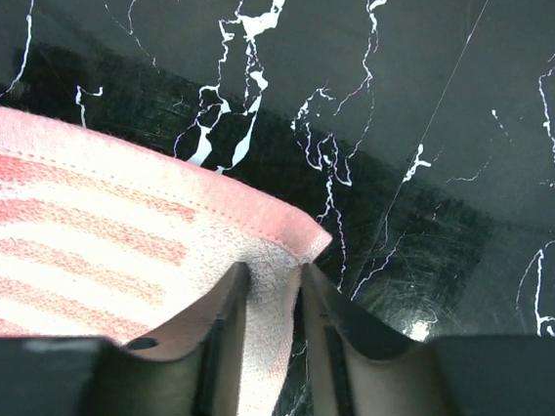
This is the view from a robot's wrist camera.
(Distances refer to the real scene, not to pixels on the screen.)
The segment joining pixel [201, 69] and pixel [179, 77] has a length of 0.4 in.
The camera sees pixel [254, 309] at a depth of 5.6 in.
In camera coordinates, pixel [483, 297] has a depth of 6.1 in.
Seen from the camera, pixel [472, 124] lies at a depth of 5.9 in.
Pixel [183, 341] sits 2.9 in from the camera.
The z-distance from the camera to pixel [201, 69] is 5.8 in.
Looking through the camera, pixel [179, 77] is about 5.8 in away.
